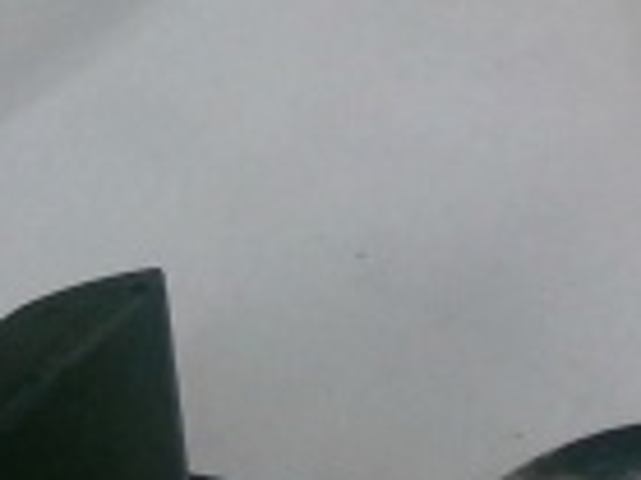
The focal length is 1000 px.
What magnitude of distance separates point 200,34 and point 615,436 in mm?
112

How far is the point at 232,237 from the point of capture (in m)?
0.17

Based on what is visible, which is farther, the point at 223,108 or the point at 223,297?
the point at 223,108

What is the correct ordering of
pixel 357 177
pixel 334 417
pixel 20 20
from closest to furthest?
pixel 334 417 < pixel 357 177 < pixel 20 20

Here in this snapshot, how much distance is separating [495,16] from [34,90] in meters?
0.09

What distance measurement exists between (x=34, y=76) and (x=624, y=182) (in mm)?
105

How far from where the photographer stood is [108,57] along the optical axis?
19.4 cm

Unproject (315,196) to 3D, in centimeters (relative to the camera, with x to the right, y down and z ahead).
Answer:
(0.0, -0.7, 17.1)

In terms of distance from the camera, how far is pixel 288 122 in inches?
7.14

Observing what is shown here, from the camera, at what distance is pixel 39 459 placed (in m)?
0.07

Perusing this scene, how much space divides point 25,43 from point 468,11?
81 millimetres

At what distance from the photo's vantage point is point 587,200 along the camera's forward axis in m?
0.17

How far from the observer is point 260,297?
15.9 cm

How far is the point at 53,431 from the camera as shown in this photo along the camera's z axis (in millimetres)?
71

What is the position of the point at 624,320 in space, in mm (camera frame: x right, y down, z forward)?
(47, 13, 151)

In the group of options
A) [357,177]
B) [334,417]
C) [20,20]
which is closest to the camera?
[334,417]

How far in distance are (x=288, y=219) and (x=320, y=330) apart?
22 mm

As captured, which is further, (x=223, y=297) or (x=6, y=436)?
(x=223, y=297)

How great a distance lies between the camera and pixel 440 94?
184mm

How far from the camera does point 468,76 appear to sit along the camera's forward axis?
186 millimetres

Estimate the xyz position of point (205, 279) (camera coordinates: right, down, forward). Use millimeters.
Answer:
(-17, 6, 161)

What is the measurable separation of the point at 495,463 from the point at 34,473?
3.24 inches

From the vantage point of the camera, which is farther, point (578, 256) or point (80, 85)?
point (80, 85)
